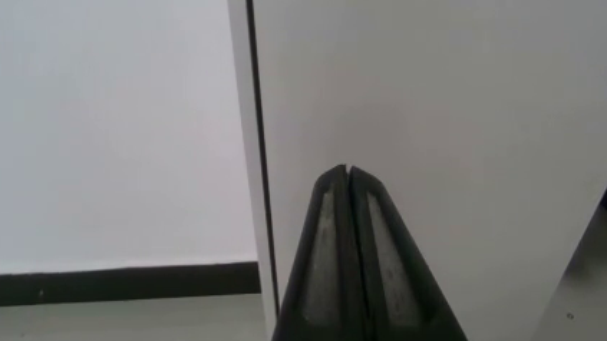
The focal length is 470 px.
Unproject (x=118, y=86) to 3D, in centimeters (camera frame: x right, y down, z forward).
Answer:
(-19.6, -8.8, 50.7)

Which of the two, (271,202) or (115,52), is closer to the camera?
(271,202)

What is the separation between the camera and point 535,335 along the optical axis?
1.611ft

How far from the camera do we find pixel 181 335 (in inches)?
25.47

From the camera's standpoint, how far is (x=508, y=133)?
0.854 feet

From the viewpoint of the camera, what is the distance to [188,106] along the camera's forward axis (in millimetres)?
524

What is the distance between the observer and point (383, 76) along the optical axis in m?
0.229

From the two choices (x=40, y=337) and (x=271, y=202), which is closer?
(x=271, y=202)

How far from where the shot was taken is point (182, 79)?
504 millimetres

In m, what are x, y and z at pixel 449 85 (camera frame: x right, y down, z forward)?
(0.072, -0.042, 0.236)

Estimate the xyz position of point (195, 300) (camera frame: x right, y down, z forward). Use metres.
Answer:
(-0.160, 0.193, 0.691)

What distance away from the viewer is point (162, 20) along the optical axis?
0.470 meters

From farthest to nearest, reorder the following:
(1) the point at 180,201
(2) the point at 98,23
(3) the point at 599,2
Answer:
(1) the point at 180,201 > (2) the point at 98,23 > (3) the point at 599,2

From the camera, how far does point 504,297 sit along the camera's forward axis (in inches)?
14.10

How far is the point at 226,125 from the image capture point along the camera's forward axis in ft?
1.765

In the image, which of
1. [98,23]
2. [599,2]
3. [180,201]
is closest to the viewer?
[599,2]

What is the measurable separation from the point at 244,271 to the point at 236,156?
19.1 centimetres

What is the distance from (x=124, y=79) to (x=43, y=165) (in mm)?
160

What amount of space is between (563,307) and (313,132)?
43.8 centimetres

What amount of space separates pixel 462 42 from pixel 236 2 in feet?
0.346

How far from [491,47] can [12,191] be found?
57.5 cm

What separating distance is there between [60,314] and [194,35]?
46.9 cm

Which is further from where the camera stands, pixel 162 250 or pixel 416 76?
pixel 162 250
